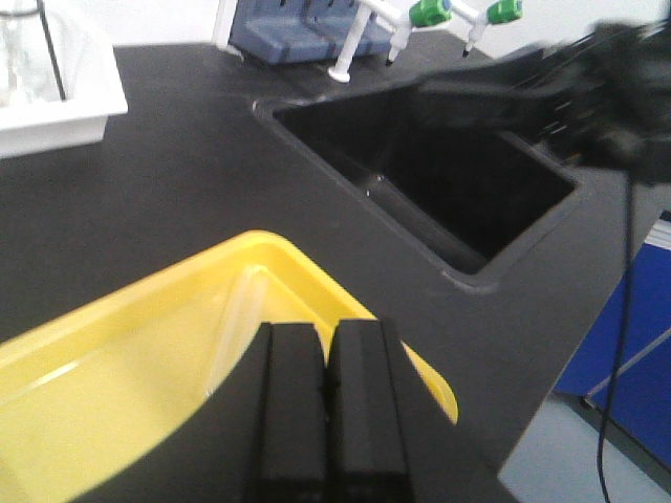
Q1. In terms of distance to the camera, which is greater: the point at (291, 201) or the point at (531, 82)? Reply in plain English.
A1. The point at (291, 201) is further away.

Q2. In terms of distance to the camera, which is greater: the point at (560, 125) or the point at (403, 388)? Reply in plain English.
A2. The point at (560, 125) is further away.

Q3. In terms of distance to the camera, which is greater: the point at (431, 453) or the point at (238, 198)? Reply in plain English.
A3. The point at (238, 198) is further away.

Q4. Q: distance between the point at (116, 243) and the point at (403, 388)? Roughly is fine. Reply in plain English.
A4. Approximately 45 centimeters.

Q5. What is the distance between the point at (531, 82) and the point at (431, 453), measured point to point? Roughly is fine. Reply in plain English.
A5. ~27 centimeters

Q6. Determine whether the point at (116, 243) is located at a distance greater than 64 centimeters from the camera.
A6. No.

Q7. What's the length of the vector from the point at (291, 201) to the point at (560, 125)? Roughly is fine. Reply in plain English.
A7. It comes to 39 centimeters.

